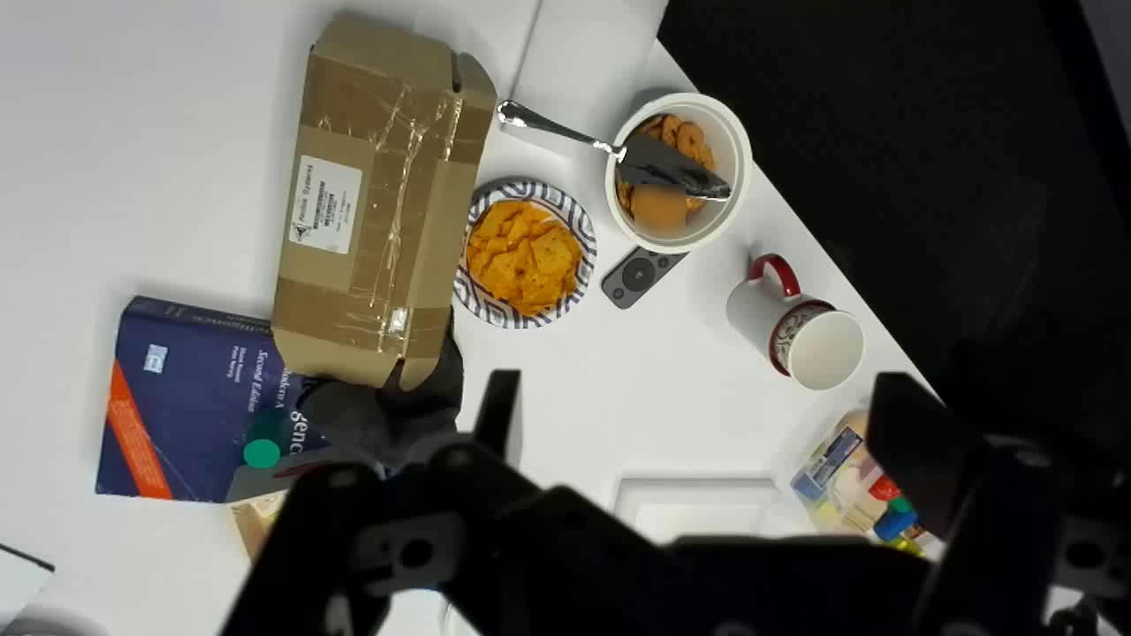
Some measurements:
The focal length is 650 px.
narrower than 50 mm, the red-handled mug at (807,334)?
nope
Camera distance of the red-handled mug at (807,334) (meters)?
0.635 m.
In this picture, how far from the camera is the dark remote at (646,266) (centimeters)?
Roughly 70.0 cm.
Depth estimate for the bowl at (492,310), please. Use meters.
It's about 0.663 m away.
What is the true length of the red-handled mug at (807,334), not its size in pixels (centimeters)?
15.0 cm, roughly.
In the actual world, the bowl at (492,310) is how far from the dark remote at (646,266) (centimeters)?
It's about 17.3 cm.
